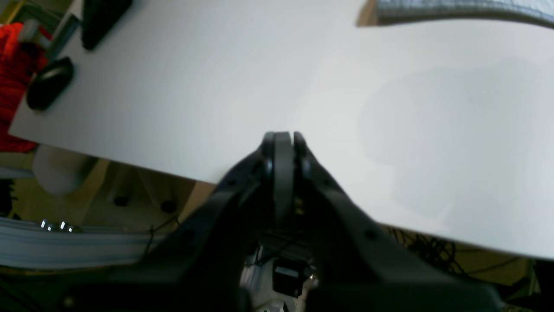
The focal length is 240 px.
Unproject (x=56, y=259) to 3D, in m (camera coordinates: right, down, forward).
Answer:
(-0.332, 0.149, 0.341)

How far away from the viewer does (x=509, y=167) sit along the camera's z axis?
111 millimetres

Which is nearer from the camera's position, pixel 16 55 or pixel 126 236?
pixel 126 236

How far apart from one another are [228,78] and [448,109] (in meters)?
0.187

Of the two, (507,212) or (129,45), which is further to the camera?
(129,45)

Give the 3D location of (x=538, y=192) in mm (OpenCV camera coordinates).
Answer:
(115, 15, 103)

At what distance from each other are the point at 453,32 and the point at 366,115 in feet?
0.233

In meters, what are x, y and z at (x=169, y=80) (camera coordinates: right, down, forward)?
(-0.136, -0.094, 0.283)

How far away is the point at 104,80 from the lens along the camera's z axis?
35.3 centimetres

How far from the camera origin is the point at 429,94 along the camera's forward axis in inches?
5.47

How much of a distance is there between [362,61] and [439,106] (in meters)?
0.062

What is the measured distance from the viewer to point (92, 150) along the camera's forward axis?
12.10 inches

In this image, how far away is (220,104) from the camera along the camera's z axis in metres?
0.229

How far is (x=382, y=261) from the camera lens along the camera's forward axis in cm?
5.7

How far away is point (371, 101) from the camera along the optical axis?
0.156 m

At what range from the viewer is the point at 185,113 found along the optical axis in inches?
9.87

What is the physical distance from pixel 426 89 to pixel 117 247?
1.622ft

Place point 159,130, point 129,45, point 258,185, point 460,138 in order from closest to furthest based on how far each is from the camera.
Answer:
point 258,185 < point 460,138 < point 159,130 < point 129,45

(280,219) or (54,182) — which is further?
(54,182)

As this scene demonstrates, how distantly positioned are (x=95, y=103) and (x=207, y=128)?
0.238m

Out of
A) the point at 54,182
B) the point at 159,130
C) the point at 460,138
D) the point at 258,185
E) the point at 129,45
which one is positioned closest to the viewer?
the point at 258,185

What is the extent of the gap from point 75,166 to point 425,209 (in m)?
0.990

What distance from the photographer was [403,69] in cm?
15.2
